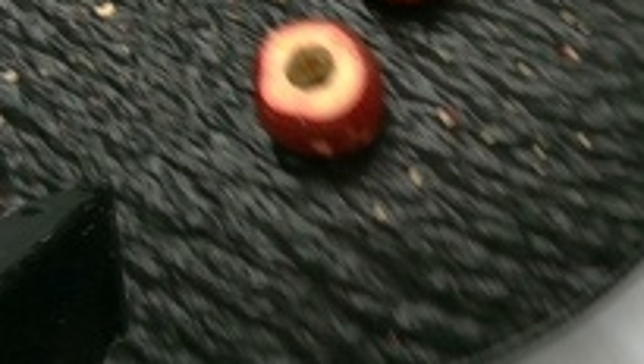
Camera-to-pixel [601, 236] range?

Roughly 13.5 centimeters from the viewpoint.

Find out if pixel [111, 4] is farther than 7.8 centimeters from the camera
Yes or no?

yes

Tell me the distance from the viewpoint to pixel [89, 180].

Roughly 16.3 centimeters from the viewpoint.

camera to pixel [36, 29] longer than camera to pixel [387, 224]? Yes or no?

yes

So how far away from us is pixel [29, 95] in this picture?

That's 17.3 centimeters.

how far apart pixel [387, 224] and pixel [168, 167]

About 5.4 centimeters apart.

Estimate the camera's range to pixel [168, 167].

It's roughly 16.4 centimeters from the lens.

